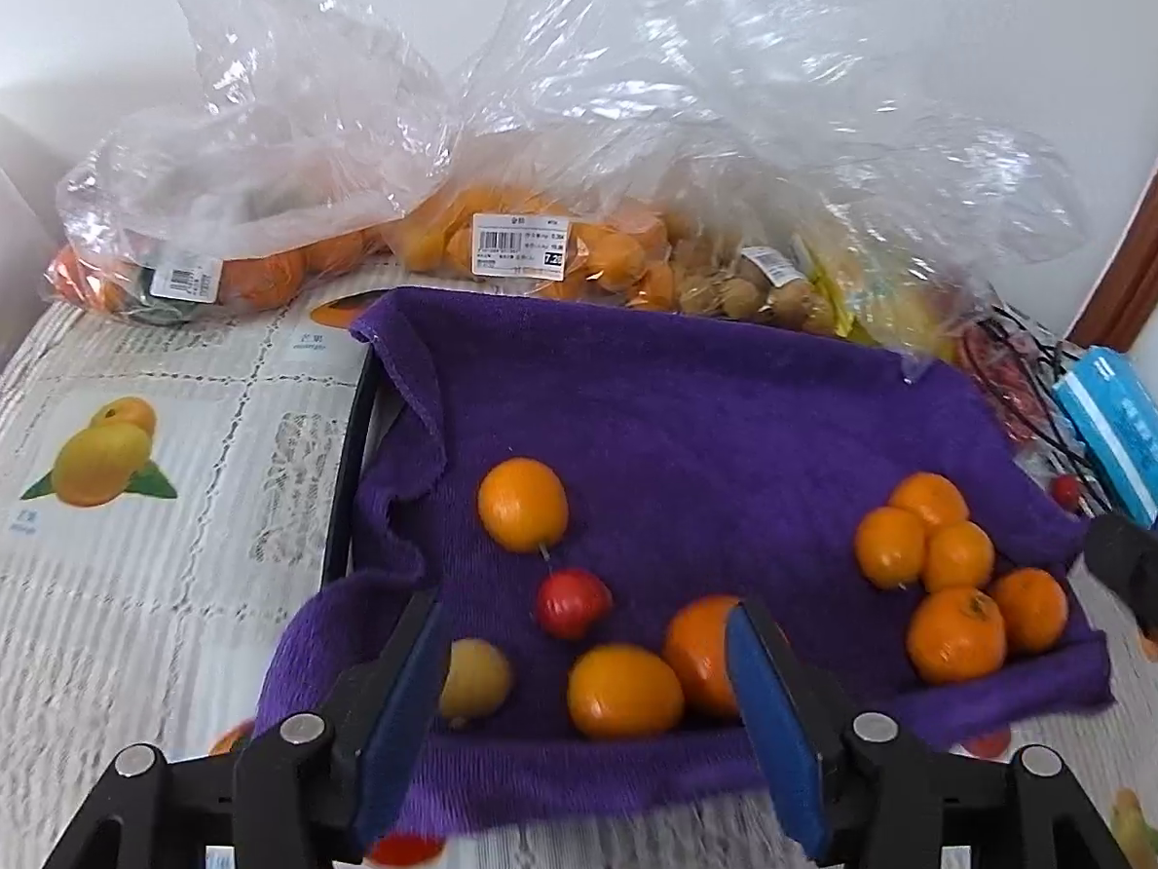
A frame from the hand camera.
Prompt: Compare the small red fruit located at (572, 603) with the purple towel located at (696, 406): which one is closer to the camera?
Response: the small red fruit

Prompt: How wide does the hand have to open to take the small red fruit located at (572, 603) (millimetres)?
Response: 25 mm

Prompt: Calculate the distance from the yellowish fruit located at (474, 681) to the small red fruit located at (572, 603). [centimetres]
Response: 4.1 cm

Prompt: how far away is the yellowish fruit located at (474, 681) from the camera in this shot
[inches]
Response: 6.6 in

